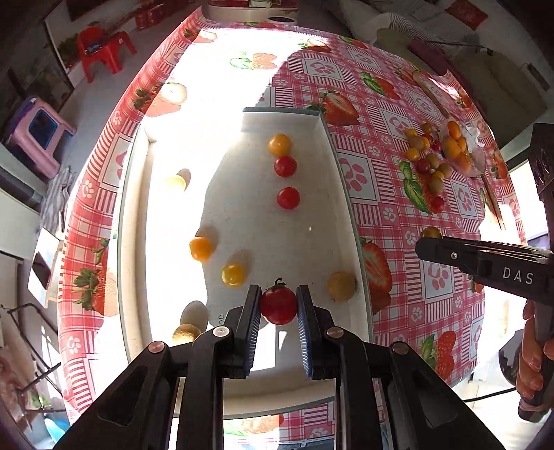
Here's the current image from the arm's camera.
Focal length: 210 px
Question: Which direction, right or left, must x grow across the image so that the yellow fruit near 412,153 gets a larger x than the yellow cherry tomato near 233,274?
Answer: Right

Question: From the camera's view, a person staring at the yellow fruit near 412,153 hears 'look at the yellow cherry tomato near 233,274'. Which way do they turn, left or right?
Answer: Left

